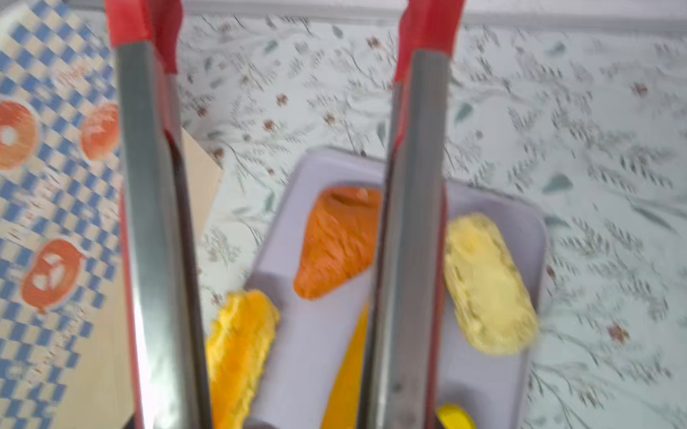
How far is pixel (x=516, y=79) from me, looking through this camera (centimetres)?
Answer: The depth is 50.6 cm.
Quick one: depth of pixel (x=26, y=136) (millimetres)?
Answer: I'd say 248 mm.
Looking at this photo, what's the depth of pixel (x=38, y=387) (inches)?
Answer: 11.8 in or so.
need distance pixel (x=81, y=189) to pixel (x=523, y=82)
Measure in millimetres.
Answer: Just about 481 mm.
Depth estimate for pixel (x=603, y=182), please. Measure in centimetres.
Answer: Pixel (x=603, y=182) sits about 45.3 cm away.
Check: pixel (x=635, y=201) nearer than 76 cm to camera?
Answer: Yes
